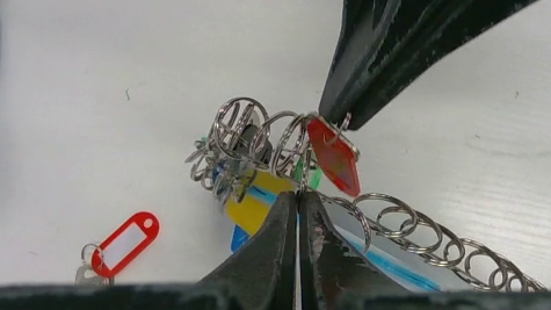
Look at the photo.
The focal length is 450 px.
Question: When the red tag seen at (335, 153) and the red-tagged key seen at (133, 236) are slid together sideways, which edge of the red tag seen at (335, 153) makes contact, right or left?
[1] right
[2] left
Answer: 2

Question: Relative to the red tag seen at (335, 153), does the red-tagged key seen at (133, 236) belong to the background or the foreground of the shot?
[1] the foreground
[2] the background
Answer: 2

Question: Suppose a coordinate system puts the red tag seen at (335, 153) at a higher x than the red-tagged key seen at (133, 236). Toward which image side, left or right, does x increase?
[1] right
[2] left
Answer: 1

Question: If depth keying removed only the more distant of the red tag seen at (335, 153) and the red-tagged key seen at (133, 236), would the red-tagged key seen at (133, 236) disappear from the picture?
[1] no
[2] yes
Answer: 2

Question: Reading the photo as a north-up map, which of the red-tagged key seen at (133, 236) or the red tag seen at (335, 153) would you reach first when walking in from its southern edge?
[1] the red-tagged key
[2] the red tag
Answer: 1

